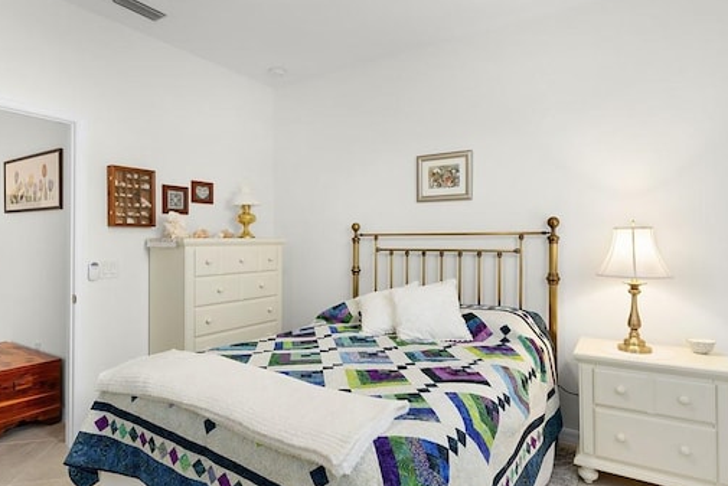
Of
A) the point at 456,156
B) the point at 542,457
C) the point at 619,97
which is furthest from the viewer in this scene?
the point at 456,156

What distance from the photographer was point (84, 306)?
277cm

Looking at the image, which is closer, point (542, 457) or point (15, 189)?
point (542, 457)

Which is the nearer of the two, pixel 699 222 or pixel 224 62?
pixel 699 222

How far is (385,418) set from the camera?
1.34 metres

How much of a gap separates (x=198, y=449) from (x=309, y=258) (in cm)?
249

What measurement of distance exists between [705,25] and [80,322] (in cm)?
397

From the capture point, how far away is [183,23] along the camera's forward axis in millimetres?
2947

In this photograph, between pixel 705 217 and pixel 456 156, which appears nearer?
pixel 705 217

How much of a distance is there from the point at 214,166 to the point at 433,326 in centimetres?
221

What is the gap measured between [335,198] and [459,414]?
2540 millimetres

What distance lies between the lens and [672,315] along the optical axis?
2.59m

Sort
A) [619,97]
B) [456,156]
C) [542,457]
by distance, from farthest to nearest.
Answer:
1. [456,156]
2. [619,97]
3. [542,457]

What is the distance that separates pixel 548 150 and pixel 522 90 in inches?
17.8

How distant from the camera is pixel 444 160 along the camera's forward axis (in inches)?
129

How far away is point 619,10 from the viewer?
8.88 feet

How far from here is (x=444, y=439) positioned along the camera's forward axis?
1.38 meters

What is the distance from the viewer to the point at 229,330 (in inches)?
127

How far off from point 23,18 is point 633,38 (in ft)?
11.5

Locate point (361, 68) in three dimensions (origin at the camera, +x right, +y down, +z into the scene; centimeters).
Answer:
(-3, -143, 368)

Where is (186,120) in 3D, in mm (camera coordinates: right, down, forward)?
(-1365, -943, 3412)

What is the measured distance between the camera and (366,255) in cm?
366

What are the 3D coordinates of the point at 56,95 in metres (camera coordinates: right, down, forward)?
(-1.84, -0.88, 2.62)
